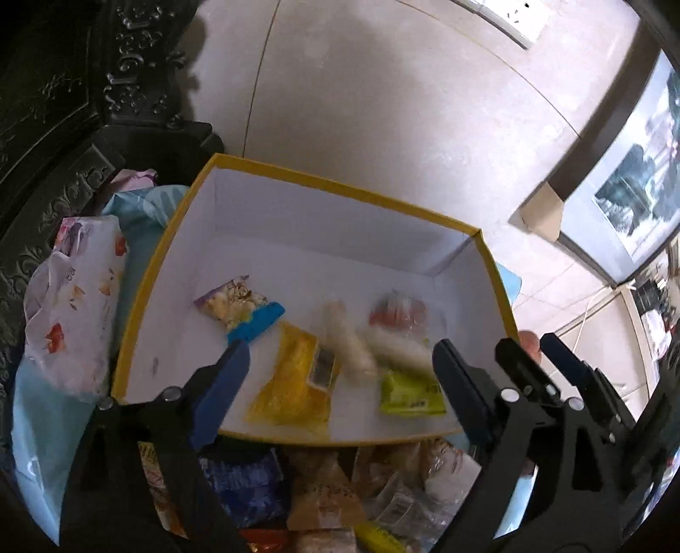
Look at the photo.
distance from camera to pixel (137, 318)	12 cm
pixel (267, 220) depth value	29 cm
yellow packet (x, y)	(297, 382)
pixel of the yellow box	(340, 187)
